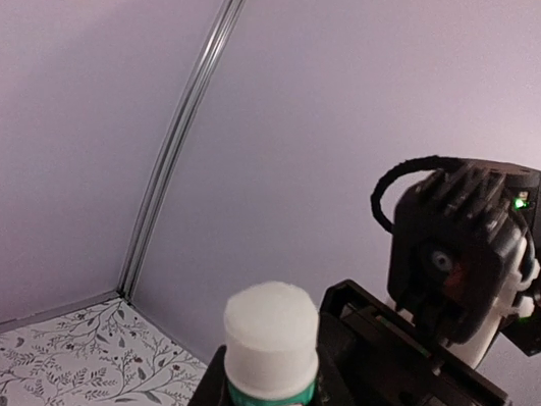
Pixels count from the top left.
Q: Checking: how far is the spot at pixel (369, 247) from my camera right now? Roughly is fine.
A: 580 mm
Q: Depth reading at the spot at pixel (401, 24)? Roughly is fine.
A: 536 mm
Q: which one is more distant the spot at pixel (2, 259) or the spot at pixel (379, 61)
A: the spot at pixel (379, 61)
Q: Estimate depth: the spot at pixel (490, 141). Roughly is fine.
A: 496 mm
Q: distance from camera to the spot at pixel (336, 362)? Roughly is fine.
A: 124 mm
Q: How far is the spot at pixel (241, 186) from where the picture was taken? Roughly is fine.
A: 661 mm
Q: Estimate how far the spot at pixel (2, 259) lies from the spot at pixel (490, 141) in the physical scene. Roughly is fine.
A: 823 mm
